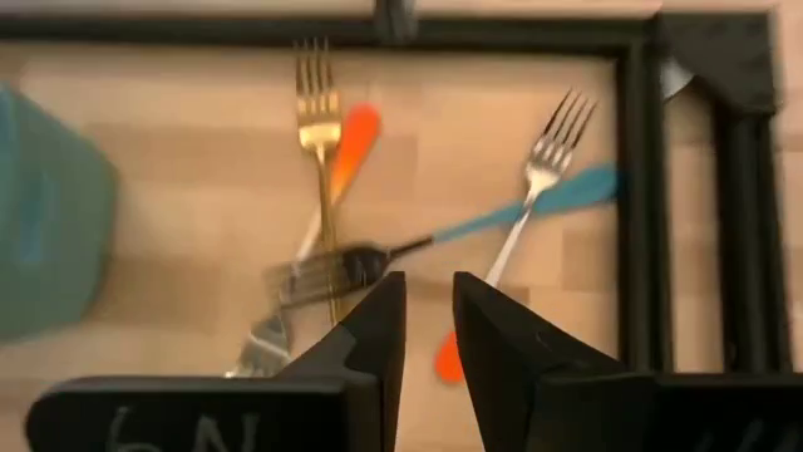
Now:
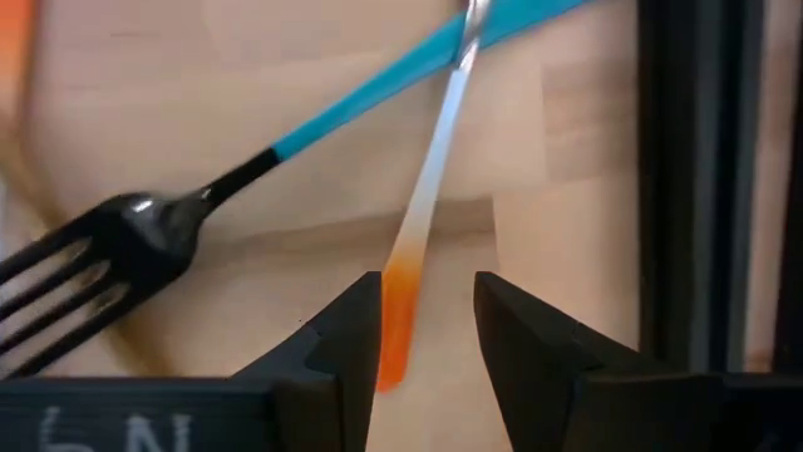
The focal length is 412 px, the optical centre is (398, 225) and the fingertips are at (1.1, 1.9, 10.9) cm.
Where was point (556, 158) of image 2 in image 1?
[567, 277]
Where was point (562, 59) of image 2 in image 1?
[575, 229]
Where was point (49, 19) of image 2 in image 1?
[362, 167]
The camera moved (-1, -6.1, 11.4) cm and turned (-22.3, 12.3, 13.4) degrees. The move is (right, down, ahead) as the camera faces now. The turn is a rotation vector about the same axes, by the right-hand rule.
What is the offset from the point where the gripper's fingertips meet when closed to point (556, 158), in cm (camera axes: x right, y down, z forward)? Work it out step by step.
Same point in image 1: (567, 277)
Lens distortion: small
With the camera's turn undone = (567, 277) rotated by (22.3, -12.3, -13.4) degrees = (464, 86)
Disparity in x = 464 - 556 = -92 px
Pixels from centre = 464 - 398 = 66 px
Depth = (focal length · move right - pixels from centre · move ahead) / disparity = (412 · (-1) - 66 · 11.4) / (-92) = (-412 - 752.4) / (-92) = -1164.4 / (-92) = 12.7 cm
Right of the camera = (x - centre x) · depth / focal length = (556 - 398) · 12.7 / 412 = 4.9 cm
Down from the camera = (y - centre y) · depth / focal length = (158 - 225) · 12.7 / 412 = -2.1 cm
From the fingertips = (right, down, depth) - fingertips = (4.9, -2.1, 12.7) - (1.1, 1.9, 10.9) = (3.8, -4.0, 1.8) cm
Would the fingertips close on that exact spot? no
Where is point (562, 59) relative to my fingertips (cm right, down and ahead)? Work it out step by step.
Same point in image 1: (575, 229)
Lens distortion: small
With the camera's turn undone = (575, 229) rotated by (22.3, -12.3, -13.4) degrees = (465, 34)
Disparity in x = 465 - 562 = -97 px
Pixels from centre = 465 - 398 = 67 px
Depth = (focal length · move right - pixels from centre · move ahead) / disparity = (412 · (-1) - 67 · 11.4) / (-97) = (-412 - 763.8) / (-97) = -1175.8 / (-97) = 12.1 cm
Right of the camera = (x - centre x) · depth / focal length = (562 - 398) · 12.1 / 412 = 4.8 cm
Down from the camera = (y - centre y) · depth / focal length = (59 - 225) · 12.1 / 412 = -4.9 cm
From the fingertips = (right, down, depth) - fingertips = (4.8, -4.9, 12.1) - (1.1, 1.9, 10.9) = (3.7, -6.8, 1.2) cm
Would the fingertips close on that exact spot? no
